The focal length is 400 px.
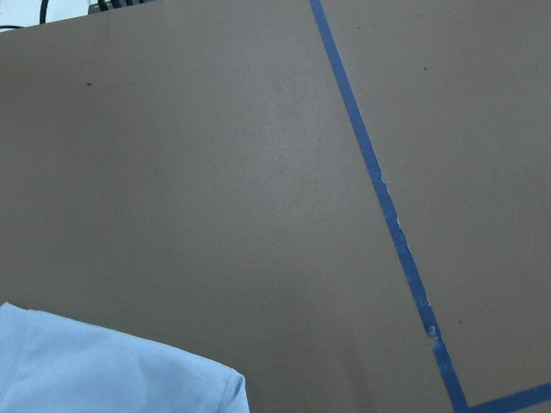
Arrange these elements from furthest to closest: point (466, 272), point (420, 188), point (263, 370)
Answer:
point (420, 188)
point (466, 272)
point (263, 370)

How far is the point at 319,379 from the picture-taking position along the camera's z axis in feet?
0.879

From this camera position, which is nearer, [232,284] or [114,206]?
[232,284]

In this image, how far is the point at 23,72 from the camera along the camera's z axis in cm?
35.2

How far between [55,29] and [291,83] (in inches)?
8.93

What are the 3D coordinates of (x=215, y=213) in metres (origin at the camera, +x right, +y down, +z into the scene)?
(-0.047, 0.007, 0.308)

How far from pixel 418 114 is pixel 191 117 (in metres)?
0.193

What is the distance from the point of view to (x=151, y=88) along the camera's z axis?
1.138 ft

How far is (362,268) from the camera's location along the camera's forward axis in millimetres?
293

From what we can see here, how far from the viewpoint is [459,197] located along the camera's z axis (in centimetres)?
31.3

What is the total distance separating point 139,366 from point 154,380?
15 mm

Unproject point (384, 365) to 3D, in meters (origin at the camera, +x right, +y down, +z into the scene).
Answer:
(0.073, 0.109, 0.271)

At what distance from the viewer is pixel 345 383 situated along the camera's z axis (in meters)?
0.267

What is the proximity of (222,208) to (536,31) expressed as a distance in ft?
1.099

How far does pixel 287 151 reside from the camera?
12.85 inches

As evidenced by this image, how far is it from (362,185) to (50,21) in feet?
1.136

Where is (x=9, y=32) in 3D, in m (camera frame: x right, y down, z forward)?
(-0.248, -0.161, 0.368)

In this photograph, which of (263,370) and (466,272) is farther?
(466,272)

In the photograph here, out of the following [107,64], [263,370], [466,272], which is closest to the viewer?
[263,370]

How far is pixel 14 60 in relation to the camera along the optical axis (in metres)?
0.357

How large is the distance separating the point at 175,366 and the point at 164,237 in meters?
0.092

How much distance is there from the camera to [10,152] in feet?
1.067

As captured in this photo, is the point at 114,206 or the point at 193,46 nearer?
the point at 114,206
